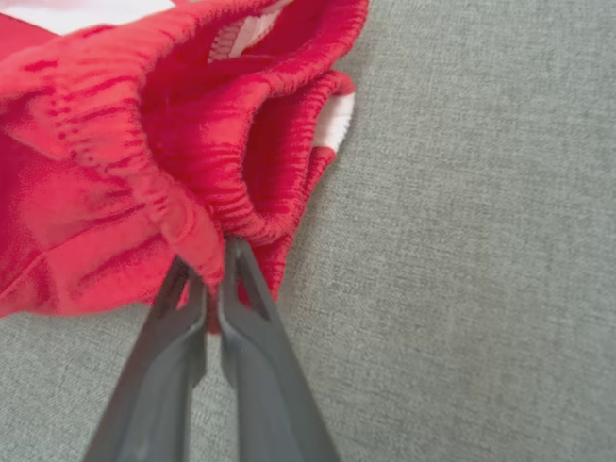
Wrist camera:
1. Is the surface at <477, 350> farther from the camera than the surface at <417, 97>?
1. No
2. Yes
1.
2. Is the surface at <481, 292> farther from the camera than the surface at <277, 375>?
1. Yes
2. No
1.
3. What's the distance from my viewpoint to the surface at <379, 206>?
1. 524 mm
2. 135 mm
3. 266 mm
2.
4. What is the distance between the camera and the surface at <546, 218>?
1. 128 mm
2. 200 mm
1.
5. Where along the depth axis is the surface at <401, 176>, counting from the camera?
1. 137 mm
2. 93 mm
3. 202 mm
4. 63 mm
1.
